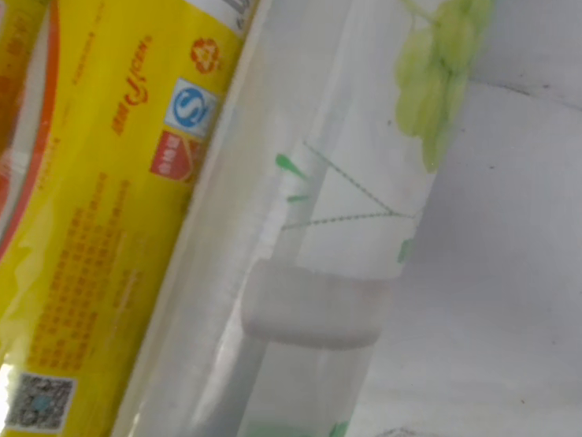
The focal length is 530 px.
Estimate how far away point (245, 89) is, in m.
0.103
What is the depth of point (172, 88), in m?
0.104
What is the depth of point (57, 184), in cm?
10.0
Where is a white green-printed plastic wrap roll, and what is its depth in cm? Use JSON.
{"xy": [313, 237], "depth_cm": 9.5}
